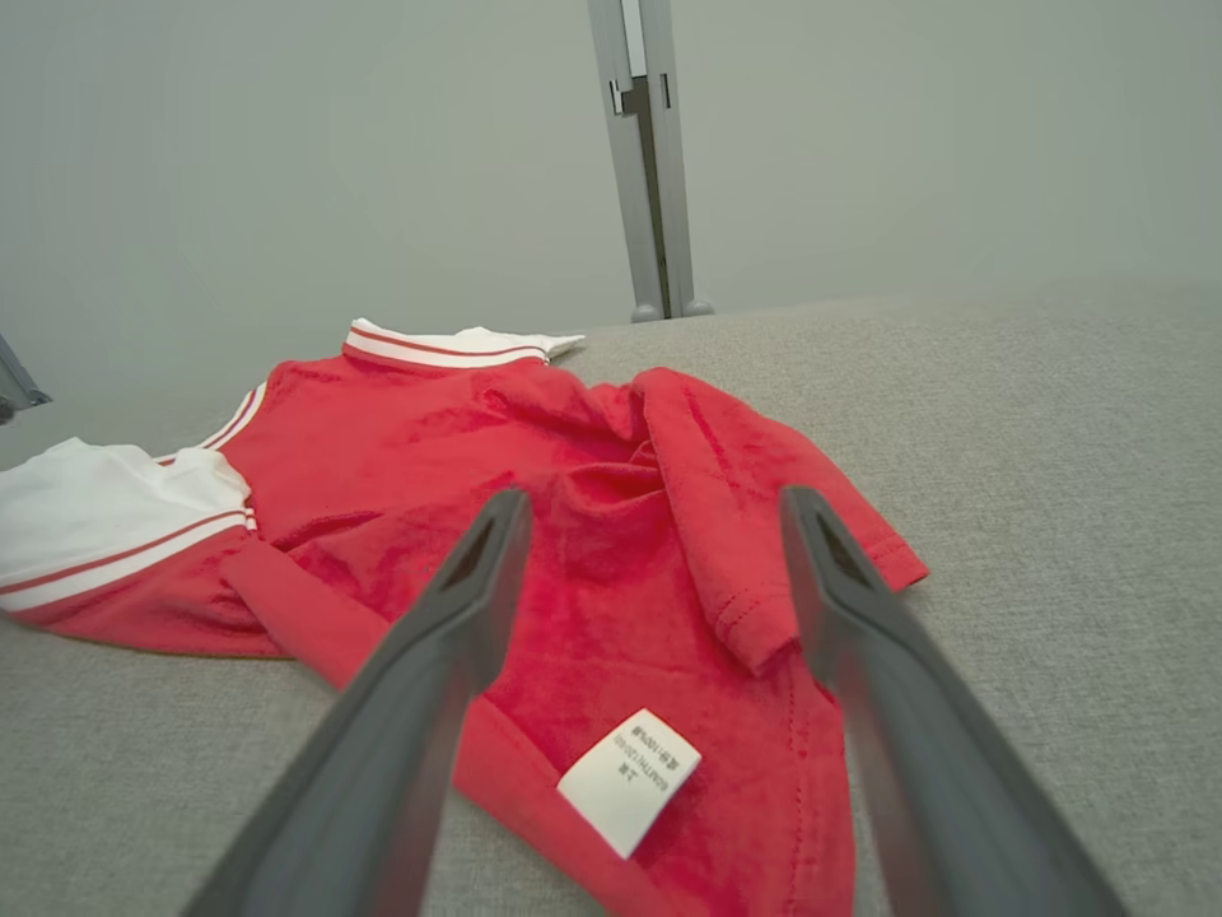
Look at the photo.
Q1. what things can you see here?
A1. a shirt with a label, a fabric surface, gripper fingers, metal posts

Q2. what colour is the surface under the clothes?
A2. grey

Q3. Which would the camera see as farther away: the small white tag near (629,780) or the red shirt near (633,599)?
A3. The red shirt.

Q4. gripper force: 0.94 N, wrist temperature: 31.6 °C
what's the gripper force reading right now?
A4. the gripper force is 0.94 N.

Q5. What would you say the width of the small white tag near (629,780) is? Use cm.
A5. Roughly 3.1 centimeters.

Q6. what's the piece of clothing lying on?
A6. it's lying on a flat fabric-covered surface.

